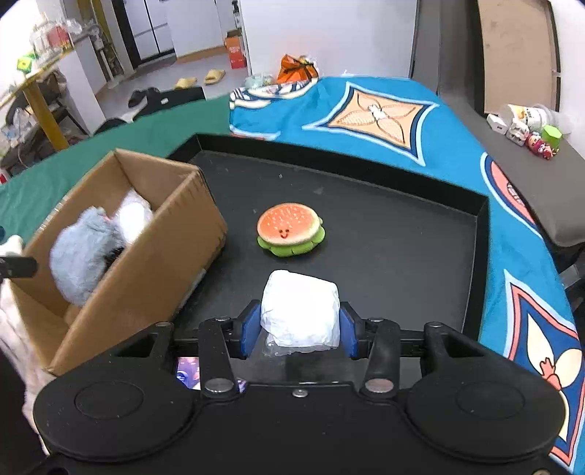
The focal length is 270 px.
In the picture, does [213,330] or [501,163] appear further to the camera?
[501,163]

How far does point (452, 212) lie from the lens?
273 millimetres

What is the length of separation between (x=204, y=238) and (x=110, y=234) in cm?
9.8

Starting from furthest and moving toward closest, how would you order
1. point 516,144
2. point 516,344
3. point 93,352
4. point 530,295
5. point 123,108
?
point 123,108 > point 516,144 > point 530,295 > point 516,344 > point 93,352

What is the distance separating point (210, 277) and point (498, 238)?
31.4 centimetres

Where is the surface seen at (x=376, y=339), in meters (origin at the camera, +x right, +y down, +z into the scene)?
(0.024, 0.031, 0.080)

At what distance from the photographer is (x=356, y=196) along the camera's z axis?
0.300 metres

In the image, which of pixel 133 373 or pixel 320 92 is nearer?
pixel 133 373

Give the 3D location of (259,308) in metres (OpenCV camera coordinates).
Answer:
(-0.019, 0.032, 0.124)

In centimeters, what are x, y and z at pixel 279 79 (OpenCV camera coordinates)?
(-10.7, -80.8, 119.3)

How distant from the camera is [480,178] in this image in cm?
30.0

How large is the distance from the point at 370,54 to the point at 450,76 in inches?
38.66

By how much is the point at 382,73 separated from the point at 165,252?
1.596 m

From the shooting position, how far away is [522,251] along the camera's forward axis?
0.231 m

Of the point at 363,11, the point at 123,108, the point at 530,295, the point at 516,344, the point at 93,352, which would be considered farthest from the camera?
the point at 123,108

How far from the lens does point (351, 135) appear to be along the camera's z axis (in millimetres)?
376

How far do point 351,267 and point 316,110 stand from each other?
0.979 ft

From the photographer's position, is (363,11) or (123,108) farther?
(123,108)

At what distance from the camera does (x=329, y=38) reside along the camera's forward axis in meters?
1.119

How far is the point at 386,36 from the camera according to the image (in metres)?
1.116

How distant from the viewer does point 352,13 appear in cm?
100.5

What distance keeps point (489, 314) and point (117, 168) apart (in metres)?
0.424

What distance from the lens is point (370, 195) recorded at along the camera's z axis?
0.981ft
